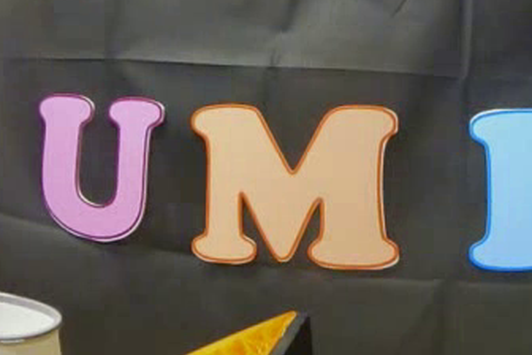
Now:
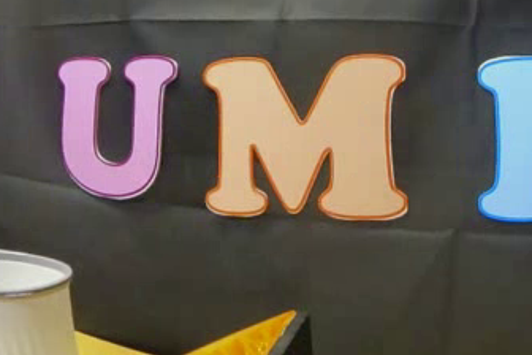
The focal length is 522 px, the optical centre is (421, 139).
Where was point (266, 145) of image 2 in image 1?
[256, 192]
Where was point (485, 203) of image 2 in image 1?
[476, 253]
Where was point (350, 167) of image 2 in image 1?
[341, 217]
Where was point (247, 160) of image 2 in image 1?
[236, 208]
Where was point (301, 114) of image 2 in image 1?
[292, 164]
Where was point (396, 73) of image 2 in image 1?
[388, 125]
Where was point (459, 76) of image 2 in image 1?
[451, 128]
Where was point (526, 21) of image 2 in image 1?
[517, 73]
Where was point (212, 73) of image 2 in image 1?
[201, 119]
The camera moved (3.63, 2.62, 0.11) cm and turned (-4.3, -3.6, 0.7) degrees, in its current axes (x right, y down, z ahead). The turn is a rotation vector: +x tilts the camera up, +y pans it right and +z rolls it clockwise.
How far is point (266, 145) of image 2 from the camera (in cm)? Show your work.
Match in image 1: (256, 192)
Lens distortion: too large to triangulate
Depth ≈ 77.3 cm
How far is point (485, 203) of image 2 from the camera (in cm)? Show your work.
Match in image 1: (476, 253)
Lens distortion: too large to triangulate
Depth ≈ 73.9 cm
